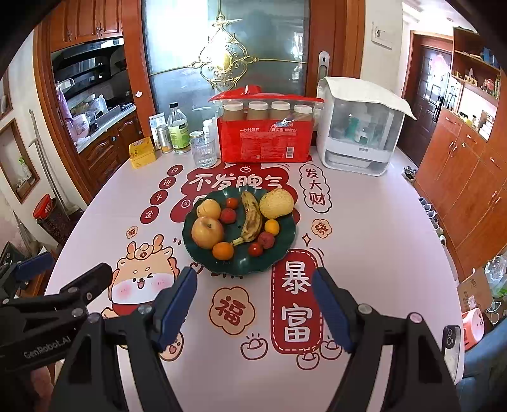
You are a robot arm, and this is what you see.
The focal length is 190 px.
(1) How do the white appliance located at x=361, y=116 and the apple located at x=206, y=229 compare, which is closer to the camera?
Solution: Weighing the white appliance located at x=361, y=116 against the apple located at x=206, y=229 for camera distance, the nearer is the apple.
